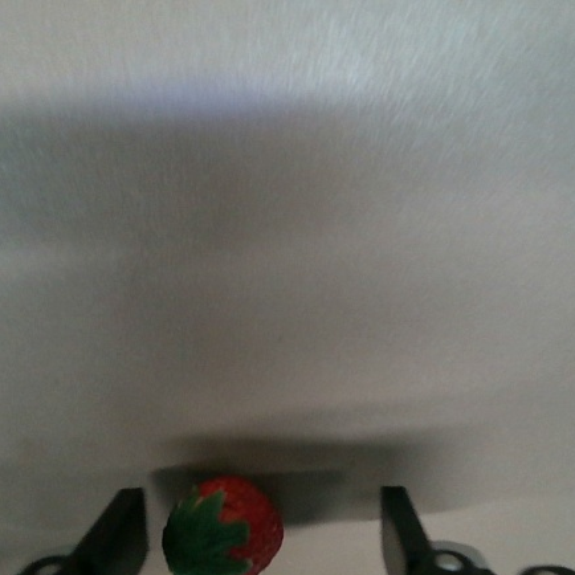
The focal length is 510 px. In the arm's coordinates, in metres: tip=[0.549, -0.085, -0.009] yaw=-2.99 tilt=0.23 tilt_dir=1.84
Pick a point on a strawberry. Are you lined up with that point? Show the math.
Strawberry: at (223, 535)
Where the gripper would land: (263, 506)
Offset right in the image: about -0.009 m
Offset up in the image: about 0.014 m (as if seen from straight overhead; perspective puts the point's pixel below the landing spot)
Image right, in the arm's axes = (cos(yaw), sin(yaw)) = (cos(-2.99), sin(-2.99)) = (-0.989, -0.151)
Image up, in the arm's axes = (-sin(yaw), cos(yaw)) = (0.151, -0.989)
Move = offset right * image right + offset up * image up = -0.009 * (-0.989, -0.151) + 0.014 * (0.151, -0.989) = (0.011, -0.012) m
Target = tip + move = (0.549, -0.085) + (0.011, -0.012) = (0.560, -0.097) m
Distance to move = sqrt(0.011^2 + (-0.012)^2) = 0.016 m
Lined up (within 0.02 m)? 0.016 < 0.02, so yes
